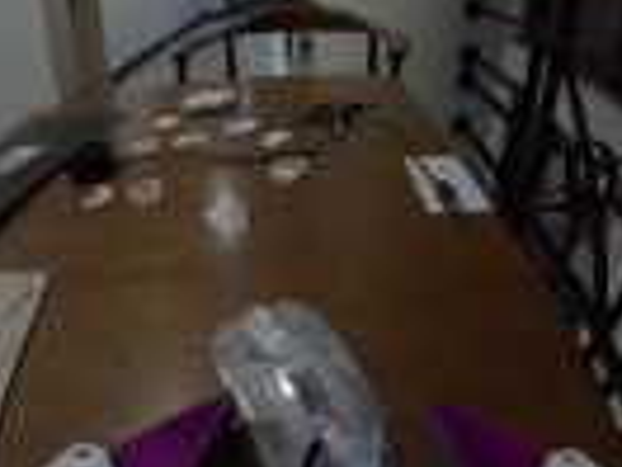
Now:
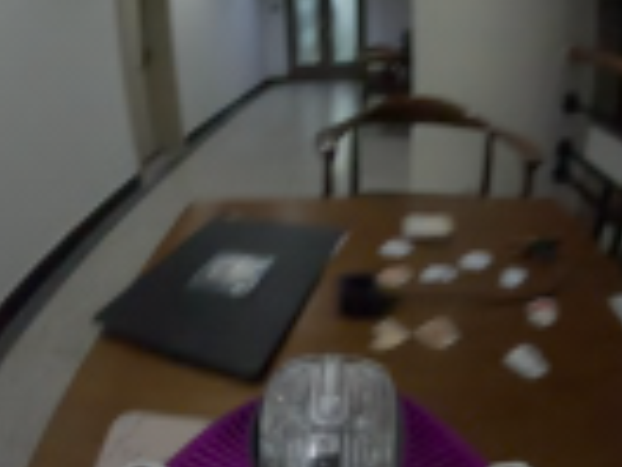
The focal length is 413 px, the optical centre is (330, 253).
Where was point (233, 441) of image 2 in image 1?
moved
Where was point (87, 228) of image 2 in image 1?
hidden
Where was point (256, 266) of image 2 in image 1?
[36, 150]
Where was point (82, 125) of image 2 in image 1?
[2, 71]
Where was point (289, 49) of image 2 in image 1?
out of view
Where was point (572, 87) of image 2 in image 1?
out of view
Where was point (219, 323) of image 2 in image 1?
out of view
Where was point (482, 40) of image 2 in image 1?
out of view
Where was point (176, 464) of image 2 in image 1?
on the gripper
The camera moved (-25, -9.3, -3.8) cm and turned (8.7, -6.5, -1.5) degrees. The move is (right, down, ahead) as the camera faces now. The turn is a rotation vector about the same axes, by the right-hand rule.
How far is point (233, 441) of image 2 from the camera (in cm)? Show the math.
Match in image 1: it moved, so can't triangulate
Estimated depth ≈ 13.0 cm
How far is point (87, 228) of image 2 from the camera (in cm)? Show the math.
Match in image 1: hidden, so can't triangulate
Estimated depth ≈ 222.6 cm
